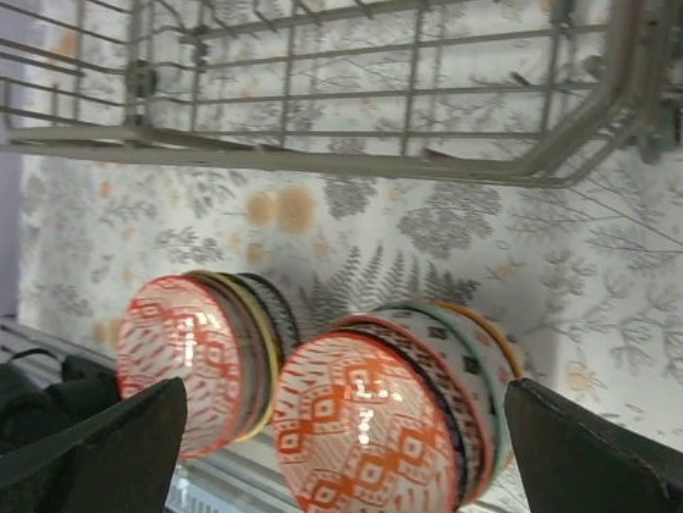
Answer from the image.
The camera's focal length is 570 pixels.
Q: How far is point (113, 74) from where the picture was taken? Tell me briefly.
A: Point (113, 74) is at a depth of 0.628 m.
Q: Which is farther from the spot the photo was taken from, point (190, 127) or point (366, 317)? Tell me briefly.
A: Seen from the camera, of point (190, 127) and point (366, 317) the further one is point (190, 127).
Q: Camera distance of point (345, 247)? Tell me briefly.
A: Along the camera's viewing axis, point (345, 247) is 0.437 m out.
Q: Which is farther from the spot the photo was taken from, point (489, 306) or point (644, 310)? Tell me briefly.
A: Between point (489, 306) and point (644, 310), the object deeper in the scene is point (489, 306).
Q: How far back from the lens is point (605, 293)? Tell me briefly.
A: In camera coordinates, point (605, 293) has a depth of 0.323 m.
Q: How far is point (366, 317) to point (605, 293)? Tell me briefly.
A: Measured in 3D, the distance from point (366, 317) to point (605, 293) is 0.143 m.
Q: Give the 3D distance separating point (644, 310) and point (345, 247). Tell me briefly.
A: The Euclidean distance from point (644, 310) to point (345, 247) measures 0.213 m.
